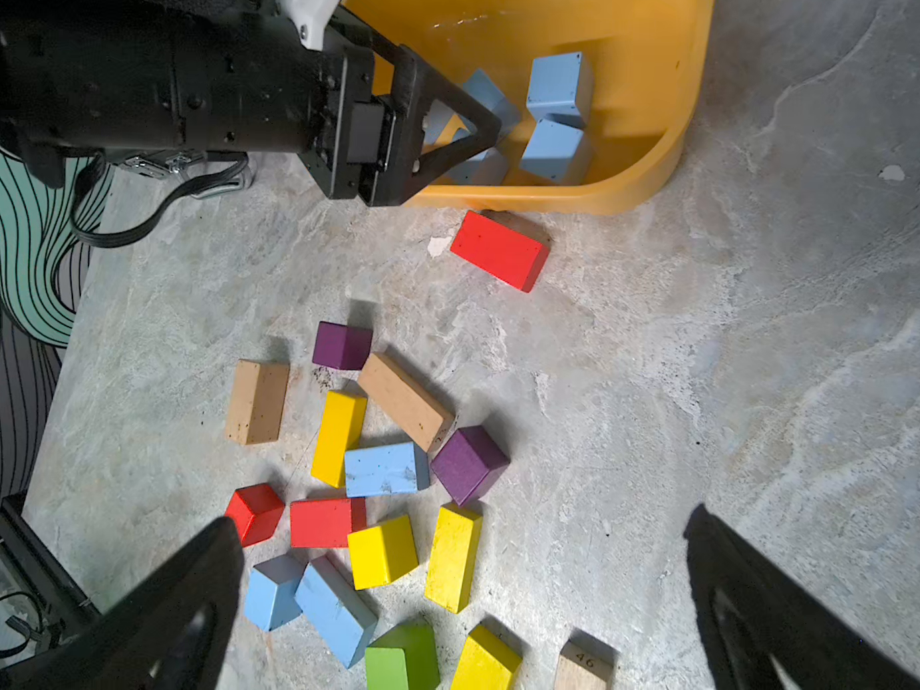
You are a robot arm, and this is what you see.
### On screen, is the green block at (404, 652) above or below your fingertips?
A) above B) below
B

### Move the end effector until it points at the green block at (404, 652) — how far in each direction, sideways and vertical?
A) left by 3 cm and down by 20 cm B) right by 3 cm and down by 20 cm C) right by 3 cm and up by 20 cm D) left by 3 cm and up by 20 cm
A

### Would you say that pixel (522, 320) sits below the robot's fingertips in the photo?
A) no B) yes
A

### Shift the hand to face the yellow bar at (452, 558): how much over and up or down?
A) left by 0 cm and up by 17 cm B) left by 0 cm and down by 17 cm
B

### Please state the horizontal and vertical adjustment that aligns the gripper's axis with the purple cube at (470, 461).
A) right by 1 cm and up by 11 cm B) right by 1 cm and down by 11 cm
B

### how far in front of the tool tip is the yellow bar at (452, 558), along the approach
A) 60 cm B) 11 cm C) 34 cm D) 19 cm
B

